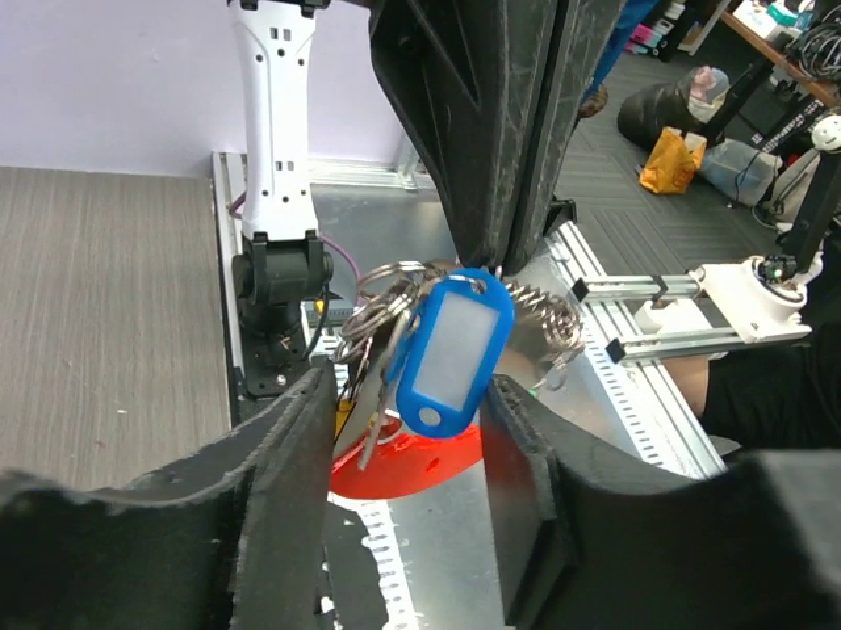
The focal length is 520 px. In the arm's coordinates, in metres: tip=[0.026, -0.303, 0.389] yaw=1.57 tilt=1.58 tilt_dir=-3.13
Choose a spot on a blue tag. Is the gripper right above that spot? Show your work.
Blue tag: pixel (454, 344)
Going straight down, the gripper lands at: (410, 380)
Offset right in the picture ≈ 0.004 m
Offset up in the picture ≈ -0.005 m, ignoring height (the point only appears above the landing spot because of the viewpoint)
Picture right, in the arm's axes = (cos(yaw), sin(yaw)) = (cos(1.57), sin(1.57)) = (0.001, 1.000)
Picture up, in the arm's axes = (-sin(yaw), cos(yaw)) = (-1.000, 0.001)
Move = offset right * picture right + offset up * picture up = 0.004 * (0.001, 1.000) + (-0.005) * (-1.000, 0.001) = (0.005, 0.004) m
New position = tip + move = (0.026, -0.303) + (0.005, 0.004) = (0.031, -0.299) m
Length of the move = sqrt(0.005^2 + 0.004^2) = 0.006 m
Lined up (within 0.02 m)? 0.006 < 0.02, so yes
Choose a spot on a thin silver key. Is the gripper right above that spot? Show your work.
Thin silver key: pixel (384, 395)
Going straight down, the gripper lands at: (410, 380)
Offset right in the picture ≈ -0.008 m
Offset up in the picture ≈ -0.009 m
Picture right, in the arm's axes = (cos(yaw), sin(yaw)) = (cos(1.57), sin(1.57)) = (0.001, 1.000)
Picture up, in the arm's axes = (-sin(yaw), cos(yaw)) = (-1.000, 0.001)
Move = offset right * picture right + offset up * picture up = -0.008 * (0.001, 1.000) + (-0.009) * (-1.000, 0.001) = (0.009, -0.008) m
New position = tip + move = (0.026, -0.303) + (0.009, -0.008) = (0.035, -0.311) m
Length of the move = sqrt(0.009^2 + (-0.008)^2) = 0.012 m
Lined up (within 0.02 m)? 0.012 < 0.02, so yes
